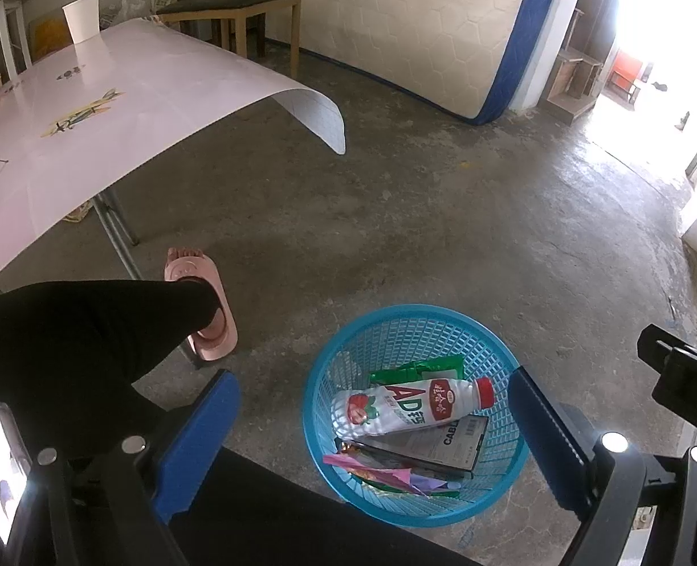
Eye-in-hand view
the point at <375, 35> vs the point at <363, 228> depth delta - 35.3 centimetres.
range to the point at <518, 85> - 105.3 centimetres.
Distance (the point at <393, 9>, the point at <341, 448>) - 136.0 centimetres.
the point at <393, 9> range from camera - 99.4 centimetres.
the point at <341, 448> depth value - 42.2 centimetres.
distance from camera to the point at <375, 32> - 110.9 centimetres.
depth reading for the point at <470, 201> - 84.9 centimetres.
